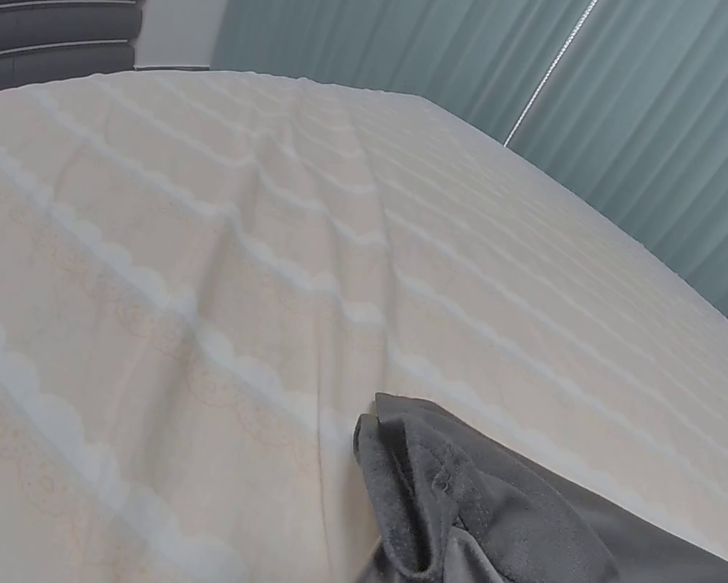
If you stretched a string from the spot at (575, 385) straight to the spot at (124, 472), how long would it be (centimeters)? 28.8
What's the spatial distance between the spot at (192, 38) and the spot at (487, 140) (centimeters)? 165.5
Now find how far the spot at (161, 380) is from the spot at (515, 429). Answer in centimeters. 18.8
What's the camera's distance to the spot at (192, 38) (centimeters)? 170.8
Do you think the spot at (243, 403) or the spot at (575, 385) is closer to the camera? spot at (243, 403)
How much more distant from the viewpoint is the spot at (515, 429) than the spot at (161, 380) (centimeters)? 5.5
